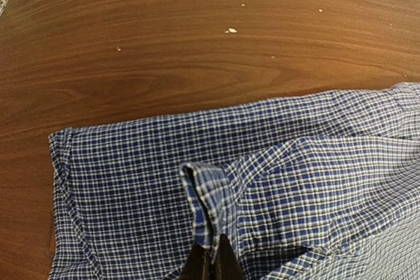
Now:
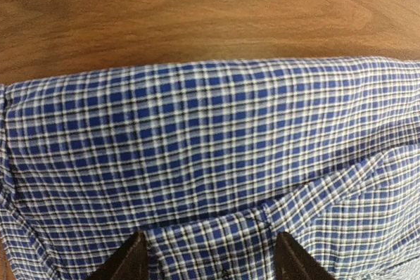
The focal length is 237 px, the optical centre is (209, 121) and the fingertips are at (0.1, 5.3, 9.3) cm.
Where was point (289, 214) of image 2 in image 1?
[239, 174]
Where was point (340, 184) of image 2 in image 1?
[263, 160]
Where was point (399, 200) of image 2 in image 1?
[320, 170]
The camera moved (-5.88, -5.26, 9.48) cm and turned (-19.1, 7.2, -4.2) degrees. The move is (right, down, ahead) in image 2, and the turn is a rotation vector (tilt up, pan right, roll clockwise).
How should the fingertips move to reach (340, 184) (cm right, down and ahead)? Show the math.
Same point in image 1: (263, 160)
Lens distortion: too large to triangulate
Depth ≈ 10.1 cm
Right of the camera ≈ 6.4 cm
Down from the camera ≈ 3.1 cm
From the fingertips = (right, down, depth) - fingertips = (6.4, 3.1, 10.1) - (0.1, 5.3, 9.3) = (6.3, -2.2, 0.8) cm
If I closed now, would that point be between the fingertips? no
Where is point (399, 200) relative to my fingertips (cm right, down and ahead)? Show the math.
Same point in image 1: (320, 170)
Lens distortion: too large to triangulate
Depth ≈ 9.2 cm
Right of the camera ≈ 10.0 cm
Down from the camera ≈ 4.1 cm
From the fingertips = (right, down, depth) - fingertips = (10.0, 4.1, 9.2) - (0.1, 5.3, 9.3) = (9.9, -1.2, -0.1) cm
If I closed now, would that point be between the fingertips? no
